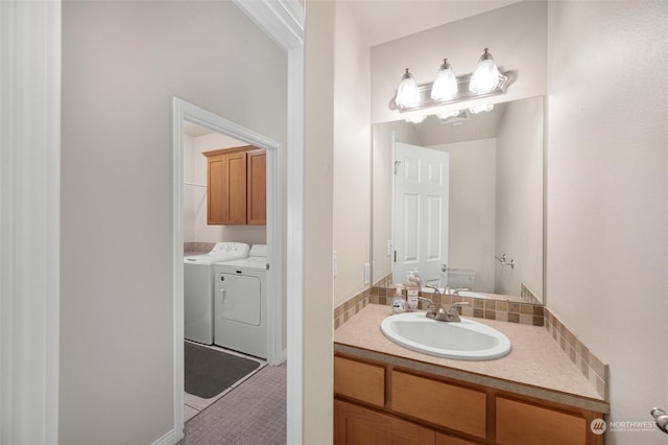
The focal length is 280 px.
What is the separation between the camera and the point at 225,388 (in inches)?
78.5

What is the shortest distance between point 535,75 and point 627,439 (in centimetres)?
147

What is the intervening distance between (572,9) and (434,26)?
68 centimetres

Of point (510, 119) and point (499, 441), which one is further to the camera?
point (510, 119)

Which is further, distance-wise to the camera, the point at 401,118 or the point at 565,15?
the point at 401,118

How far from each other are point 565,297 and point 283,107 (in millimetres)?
2280

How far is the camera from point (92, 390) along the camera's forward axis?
115 centimetres

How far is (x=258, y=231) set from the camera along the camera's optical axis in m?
3.25

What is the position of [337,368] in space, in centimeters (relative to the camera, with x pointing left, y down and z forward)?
(-2, 64, 122)

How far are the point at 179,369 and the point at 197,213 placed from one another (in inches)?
104

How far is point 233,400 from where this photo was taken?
187cm

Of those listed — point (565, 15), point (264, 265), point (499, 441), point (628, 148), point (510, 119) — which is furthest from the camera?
point (264, 265)

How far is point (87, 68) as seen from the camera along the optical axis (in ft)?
3.63

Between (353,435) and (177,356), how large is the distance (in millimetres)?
1001

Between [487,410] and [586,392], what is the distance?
11.6 inches

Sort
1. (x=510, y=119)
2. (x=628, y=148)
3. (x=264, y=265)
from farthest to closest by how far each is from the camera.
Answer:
(x=264, y=265) > (x=510, y=119) > (x=628, y=148)

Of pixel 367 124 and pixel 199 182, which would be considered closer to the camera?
pixel 367 124

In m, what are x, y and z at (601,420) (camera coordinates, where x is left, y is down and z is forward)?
(-0.80, 0.59, 0.83)

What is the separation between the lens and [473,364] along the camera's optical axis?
1.02 metres

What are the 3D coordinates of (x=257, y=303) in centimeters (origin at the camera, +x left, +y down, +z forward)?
(66, 69, 237)

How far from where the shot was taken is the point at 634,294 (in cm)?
71

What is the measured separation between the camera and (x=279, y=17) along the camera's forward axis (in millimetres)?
758

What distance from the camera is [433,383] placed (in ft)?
3.39
